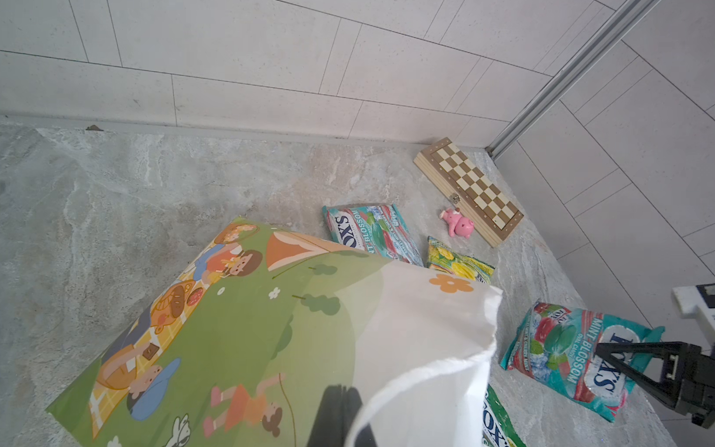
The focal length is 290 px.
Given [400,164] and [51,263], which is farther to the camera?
[400,164]

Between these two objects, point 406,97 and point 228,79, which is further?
point 406,97

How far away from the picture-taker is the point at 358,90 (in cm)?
56.6

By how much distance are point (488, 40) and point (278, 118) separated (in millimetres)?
420

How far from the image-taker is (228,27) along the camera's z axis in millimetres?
402

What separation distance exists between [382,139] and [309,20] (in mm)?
309

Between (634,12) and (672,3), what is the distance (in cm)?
4.8

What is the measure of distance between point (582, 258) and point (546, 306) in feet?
1.03

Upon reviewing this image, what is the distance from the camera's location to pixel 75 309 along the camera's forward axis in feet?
0.94

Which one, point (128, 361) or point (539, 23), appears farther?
point (539, 23)

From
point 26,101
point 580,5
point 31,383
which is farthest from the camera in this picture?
point 580,5

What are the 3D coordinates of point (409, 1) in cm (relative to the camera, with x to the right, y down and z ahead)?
(7.7, -31.9, 46.6)

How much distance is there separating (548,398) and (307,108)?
0.62 metres

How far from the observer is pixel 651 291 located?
0.63 metres

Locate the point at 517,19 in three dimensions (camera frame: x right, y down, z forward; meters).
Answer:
(0.288, -0.344, 0.565)

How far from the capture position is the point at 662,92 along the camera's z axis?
605 millimetres

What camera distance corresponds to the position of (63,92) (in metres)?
0.39

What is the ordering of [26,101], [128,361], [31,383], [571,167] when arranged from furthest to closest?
[571,167], [26,101], [31,383], [128,361]

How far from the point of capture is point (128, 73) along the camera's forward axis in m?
0.40

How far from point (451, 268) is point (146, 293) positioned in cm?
45.1

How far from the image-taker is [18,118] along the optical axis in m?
0.37

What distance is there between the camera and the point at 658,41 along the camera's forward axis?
60.7 centimetres

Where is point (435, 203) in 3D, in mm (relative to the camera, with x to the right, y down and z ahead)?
(160, -37, 622)
